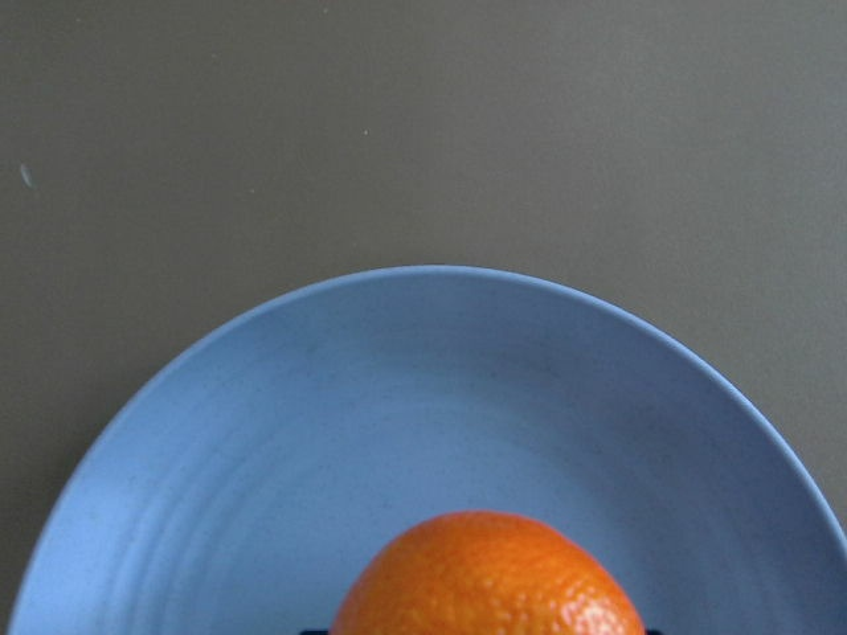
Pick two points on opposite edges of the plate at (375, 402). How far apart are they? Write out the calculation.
Physical size ≈ 18.6 cm
Edges: (90, 450), (789, 450)
Size in pixels = 789 - 90 = 699 px
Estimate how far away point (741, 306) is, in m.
0.20
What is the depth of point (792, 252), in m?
0.20
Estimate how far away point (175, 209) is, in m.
0.21
